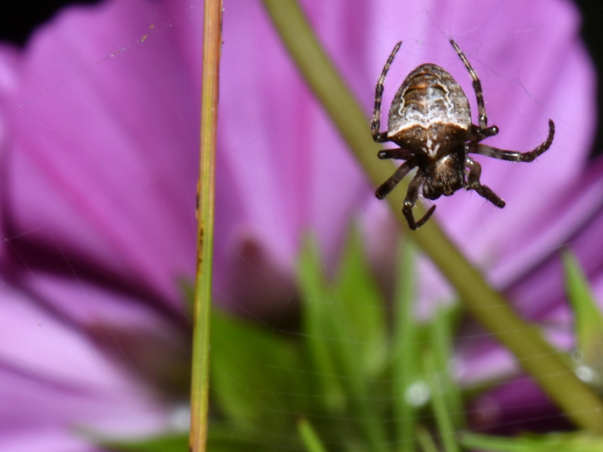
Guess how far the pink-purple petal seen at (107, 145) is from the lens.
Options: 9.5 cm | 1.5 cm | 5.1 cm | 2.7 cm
9.5 cm

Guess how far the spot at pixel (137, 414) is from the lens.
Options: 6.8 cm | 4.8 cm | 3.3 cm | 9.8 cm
9.8 cm

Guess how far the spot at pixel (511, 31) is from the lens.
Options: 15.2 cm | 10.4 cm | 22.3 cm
10.4 cm

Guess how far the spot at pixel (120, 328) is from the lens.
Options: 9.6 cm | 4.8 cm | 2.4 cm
9.6 cm

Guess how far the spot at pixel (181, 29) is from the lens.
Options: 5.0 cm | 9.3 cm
9.3 cm

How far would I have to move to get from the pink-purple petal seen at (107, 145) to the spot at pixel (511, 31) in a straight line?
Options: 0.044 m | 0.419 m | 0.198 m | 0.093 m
0.044 m

